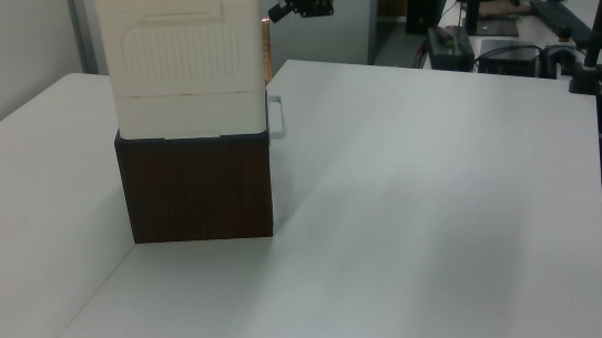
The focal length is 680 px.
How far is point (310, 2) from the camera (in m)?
1.149
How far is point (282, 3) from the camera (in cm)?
115.3
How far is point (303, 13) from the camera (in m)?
1.169
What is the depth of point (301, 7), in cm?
115.8
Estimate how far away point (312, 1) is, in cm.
114.7
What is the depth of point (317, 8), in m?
1.171
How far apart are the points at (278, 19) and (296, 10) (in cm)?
3.4
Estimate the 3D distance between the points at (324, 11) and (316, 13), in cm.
1.4
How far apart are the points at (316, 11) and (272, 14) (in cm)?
7.8
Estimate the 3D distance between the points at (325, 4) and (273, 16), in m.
0.093
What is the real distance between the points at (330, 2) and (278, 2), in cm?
9.2
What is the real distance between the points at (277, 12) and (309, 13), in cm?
5.7
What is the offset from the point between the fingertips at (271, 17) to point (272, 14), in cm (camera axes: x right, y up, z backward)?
0.1, 0.0, 1.2
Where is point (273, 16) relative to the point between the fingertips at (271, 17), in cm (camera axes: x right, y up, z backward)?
0.3, -0.2, 1.2
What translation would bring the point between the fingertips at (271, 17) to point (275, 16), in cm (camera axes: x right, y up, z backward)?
0.7, -0.3, 1.4
